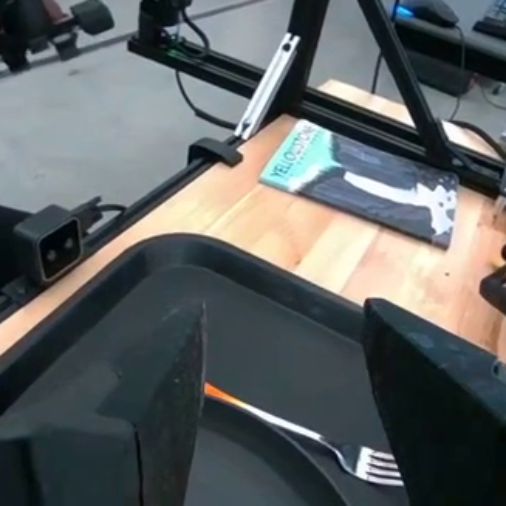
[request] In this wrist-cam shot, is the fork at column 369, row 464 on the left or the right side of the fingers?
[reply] right
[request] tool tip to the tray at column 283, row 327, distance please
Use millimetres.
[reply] 300 mm
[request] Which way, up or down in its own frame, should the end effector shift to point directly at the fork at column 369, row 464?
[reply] down
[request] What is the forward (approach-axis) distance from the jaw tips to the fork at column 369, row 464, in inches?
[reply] 6 in
